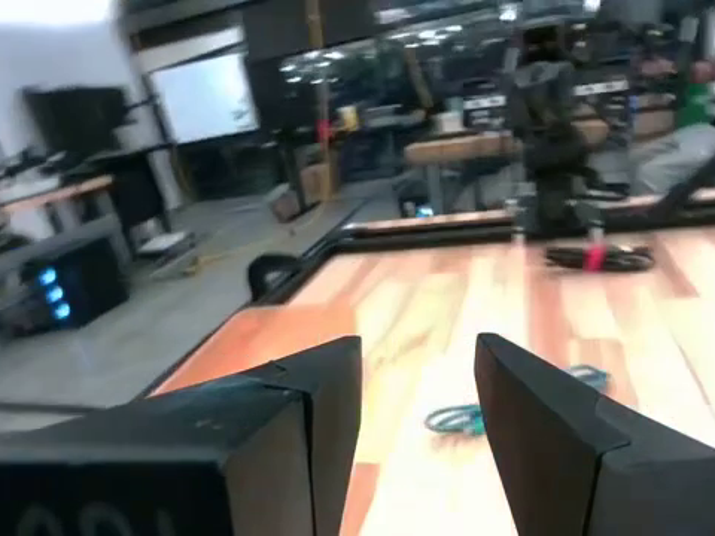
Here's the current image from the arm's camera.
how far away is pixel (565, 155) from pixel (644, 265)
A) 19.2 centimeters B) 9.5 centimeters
A) 19.2 centimeters
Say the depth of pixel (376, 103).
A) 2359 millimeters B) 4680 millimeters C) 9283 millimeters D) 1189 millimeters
B) 4680 millimeters
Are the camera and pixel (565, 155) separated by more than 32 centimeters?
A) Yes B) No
A) Yes
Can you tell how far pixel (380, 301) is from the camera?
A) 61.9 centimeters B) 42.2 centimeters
A) 61.9 centimeters
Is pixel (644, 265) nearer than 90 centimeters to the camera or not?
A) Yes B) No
A) Yes
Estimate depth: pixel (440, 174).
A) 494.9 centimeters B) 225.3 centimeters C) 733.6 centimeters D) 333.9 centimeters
B) 225.3 centimeters
